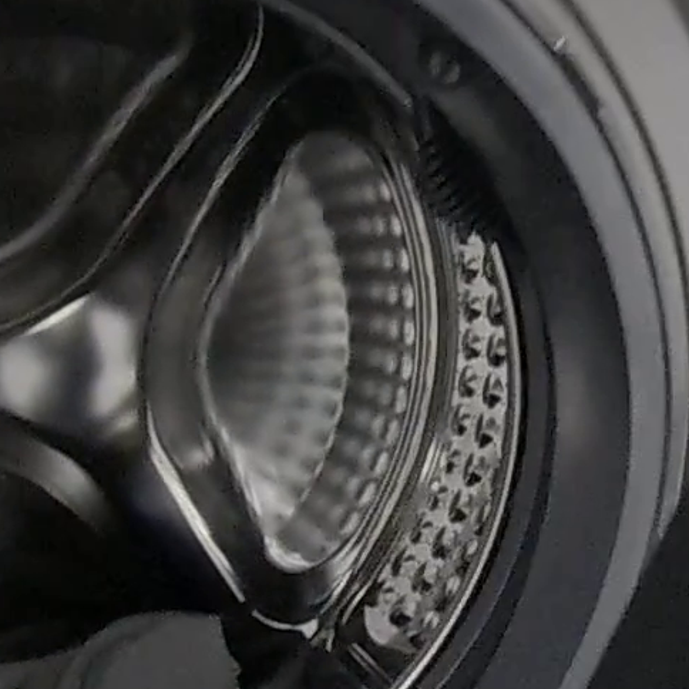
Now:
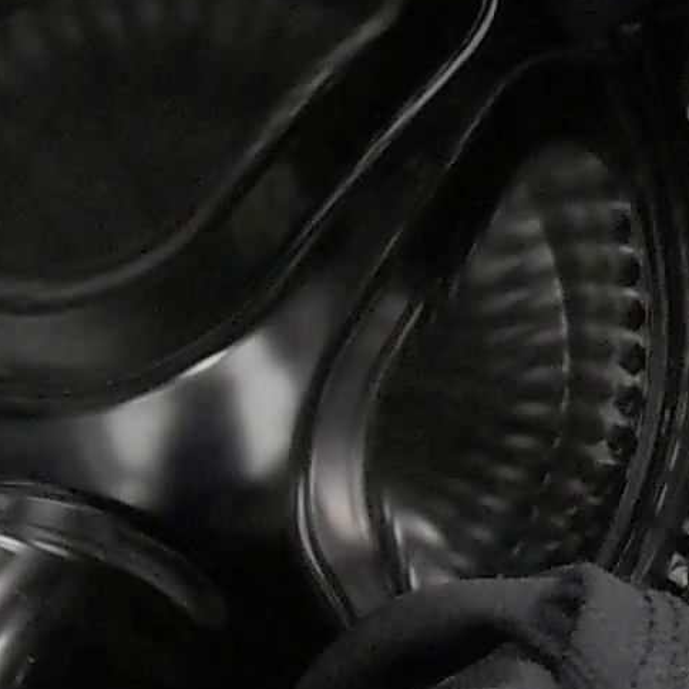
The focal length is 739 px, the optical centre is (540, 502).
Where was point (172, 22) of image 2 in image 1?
[24, 70]
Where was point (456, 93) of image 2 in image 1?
[233, 104]
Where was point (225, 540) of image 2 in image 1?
[93, 446]
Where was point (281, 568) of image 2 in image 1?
[134, 470]
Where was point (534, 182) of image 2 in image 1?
[303, 159]
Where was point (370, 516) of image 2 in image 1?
[199, 426]
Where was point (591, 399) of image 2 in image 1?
[367, 329]
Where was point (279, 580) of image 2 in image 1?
[134, 480]
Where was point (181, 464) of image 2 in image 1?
[52, 392]
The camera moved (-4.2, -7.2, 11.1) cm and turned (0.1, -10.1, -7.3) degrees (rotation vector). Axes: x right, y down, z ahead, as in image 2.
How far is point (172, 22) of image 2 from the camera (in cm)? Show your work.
Same point in image 1: (24, 70)
Lens distortion: too large to triangulate
Depth by eye ~ 23.3 cm
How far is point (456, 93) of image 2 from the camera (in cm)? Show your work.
Same point in image 1: (233, 104)
Lens distortion: too large to triangulate
Depth by eye ~ 29.2 cm
